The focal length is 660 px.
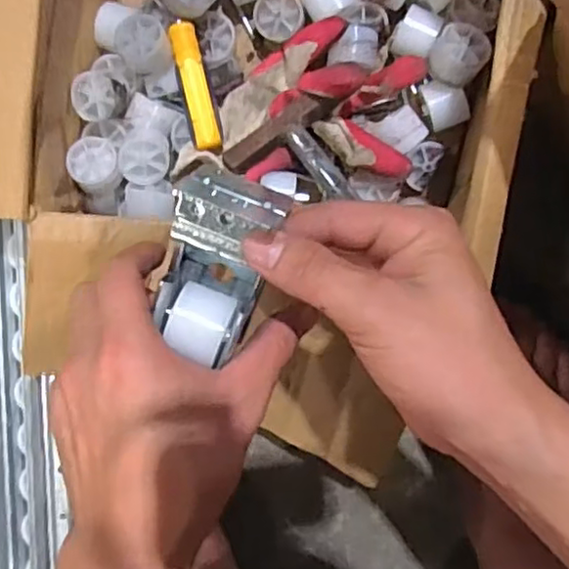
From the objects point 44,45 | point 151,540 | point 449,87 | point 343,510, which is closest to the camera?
point 151,540

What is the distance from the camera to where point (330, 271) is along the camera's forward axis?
25.6 centimetres

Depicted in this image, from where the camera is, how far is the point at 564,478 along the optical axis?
0.241m

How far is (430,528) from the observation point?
1.762 ft

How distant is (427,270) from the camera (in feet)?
0.842

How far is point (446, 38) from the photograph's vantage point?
42.2cm

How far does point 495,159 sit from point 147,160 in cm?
22.8

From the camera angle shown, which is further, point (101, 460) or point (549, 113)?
point (549, 113)

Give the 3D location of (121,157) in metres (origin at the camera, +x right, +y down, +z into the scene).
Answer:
(-0.112, -0.087, 0.445)

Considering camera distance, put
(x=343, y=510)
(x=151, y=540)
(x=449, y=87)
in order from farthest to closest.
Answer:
(x=343, y=510)
(x=449, y=87)
(x=151, y=540)

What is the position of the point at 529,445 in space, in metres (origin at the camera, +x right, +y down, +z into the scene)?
(0.086, 0.056, 0.243)

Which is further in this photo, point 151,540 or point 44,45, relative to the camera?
point 44,45

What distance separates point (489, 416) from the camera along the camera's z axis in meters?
0.244

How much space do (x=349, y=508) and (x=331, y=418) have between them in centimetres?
12.7

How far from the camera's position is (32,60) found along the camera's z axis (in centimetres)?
36.4

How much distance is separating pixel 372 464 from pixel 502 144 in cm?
22.2

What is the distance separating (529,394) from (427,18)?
29.4 cm

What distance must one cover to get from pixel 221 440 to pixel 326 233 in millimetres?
98

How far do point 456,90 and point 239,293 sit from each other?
0.218 meters

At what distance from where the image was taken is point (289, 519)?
1.781 ft

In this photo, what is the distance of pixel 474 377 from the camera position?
243 millimetres

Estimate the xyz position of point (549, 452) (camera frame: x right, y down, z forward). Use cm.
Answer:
(9.3, 5.8, 24.1)

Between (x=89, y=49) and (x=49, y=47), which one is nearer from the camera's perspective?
(x=49, y=47)
